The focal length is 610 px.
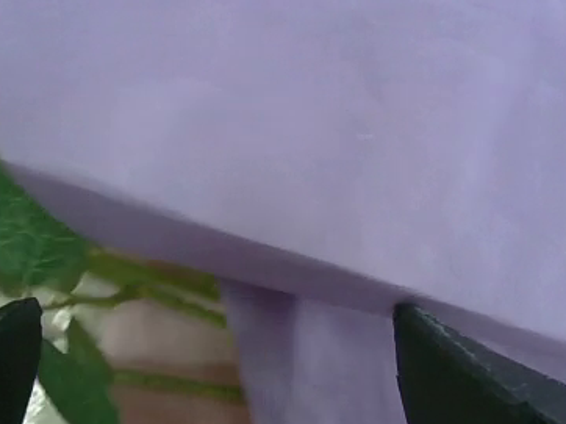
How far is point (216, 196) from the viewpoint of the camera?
5.72 inches

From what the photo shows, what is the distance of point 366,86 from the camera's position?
162 mm

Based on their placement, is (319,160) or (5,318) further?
(319,160)

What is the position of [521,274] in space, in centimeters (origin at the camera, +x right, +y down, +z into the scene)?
(6.4, 1.7, 16.6)

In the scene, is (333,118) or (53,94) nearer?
(53,94)

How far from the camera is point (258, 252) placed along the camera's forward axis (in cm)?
15.2

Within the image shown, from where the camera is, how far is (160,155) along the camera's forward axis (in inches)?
5.63

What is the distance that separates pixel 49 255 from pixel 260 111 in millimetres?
65

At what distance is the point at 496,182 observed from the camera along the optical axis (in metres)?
0.169

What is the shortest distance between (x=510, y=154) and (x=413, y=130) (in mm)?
30

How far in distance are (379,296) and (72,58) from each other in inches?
3.81

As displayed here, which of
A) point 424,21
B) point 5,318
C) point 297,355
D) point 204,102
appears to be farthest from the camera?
point 297,355

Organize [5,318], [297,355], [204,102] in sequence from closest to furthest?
1. [5,318]
2. [204,102]
3. [297,355]

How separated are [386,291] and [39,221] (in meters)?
0.091

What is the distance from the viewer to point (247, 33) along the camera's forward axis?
6.05 inches

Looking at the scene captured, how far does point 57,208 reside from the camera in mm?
149

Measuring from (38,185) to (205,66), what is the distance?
49mm

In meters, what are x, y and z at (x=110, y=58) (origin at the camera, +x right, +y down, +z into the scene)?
(-0.041, -0.036, 0.141)

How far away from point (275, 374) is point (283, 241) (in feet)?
0.206

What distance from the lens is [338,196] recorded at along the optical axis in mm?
155

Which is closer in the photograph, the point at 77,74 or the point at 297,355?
the point at 77,74

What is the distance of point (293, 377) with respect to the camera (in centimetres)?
19.4

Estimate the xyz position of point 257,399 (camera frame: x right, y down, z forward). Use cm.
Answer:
(-0.8, 5.9, 19.2)
